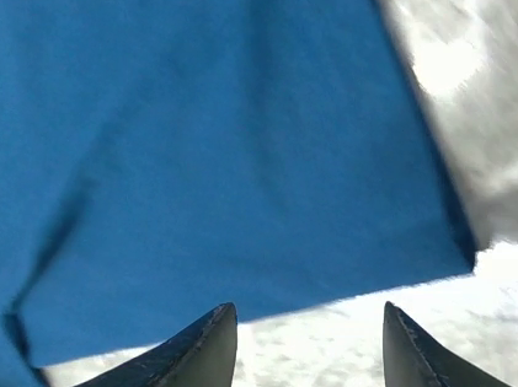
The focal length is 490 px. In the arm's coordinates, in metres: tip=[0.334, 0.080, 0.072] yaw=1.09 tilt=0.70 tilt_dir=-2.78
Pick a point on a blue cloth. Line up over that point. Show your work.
Blue cloth: at (160, 143)
Where the gripper would land: (393, 248)
Offset right in the image ≈ -0.128 m
Offset up in the image ≈ 0.030 m
Image right, in the arm's axes = (cos(yaw), sin(yaw)) = (cos(1.09), sin(1.09)) = (0.462, 0.887)
Image up, in the arm's axes = (-sin(yaw), cos(yaw)) = (-0.887, 0.462)
Move = offset right × image right + offset up × image up = -0.128 × (0.462, 0.887) + 0.030 × (-0.887, 0.462) = (-0.086, -0.100) m
Goal = tip + move = (0.334, 0.080) + (-0.086, -0.100) = (0.248, -0.020) m
Length of the move = √((-0.086)² + (-0.100)²) = 0.132 m
Lined up to begin with (within 0.02 m)? 0.132 ≥ 0.02, so no
